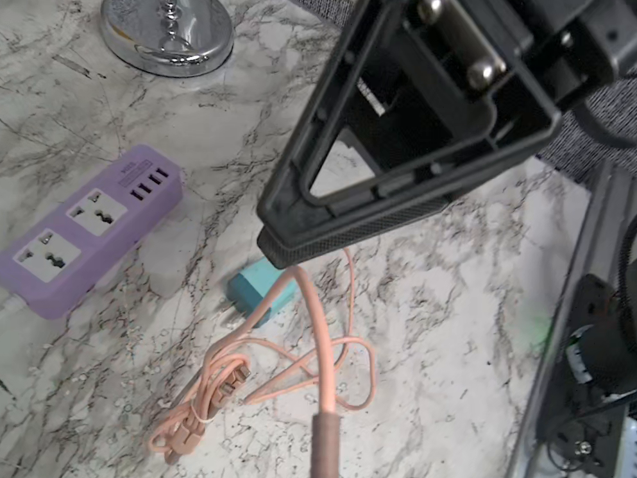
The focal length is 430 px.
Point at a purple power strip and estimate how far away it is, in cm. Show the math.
Position in the image: (88, 231)
Opposite edges: (18, 295), (173, 161)
Size in the image = sqrt((173 - 18)**2 + (295 - 161)**2) = 205 px
Actual size ~ 15.7 cm
Depth = focal length * actual size / size in the image = 430 * 15.7 / 205 = 32.9 cm
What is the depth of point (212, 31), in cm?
48.9
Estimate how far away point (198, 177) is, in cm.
41.7
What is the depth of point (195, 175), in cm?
41.7
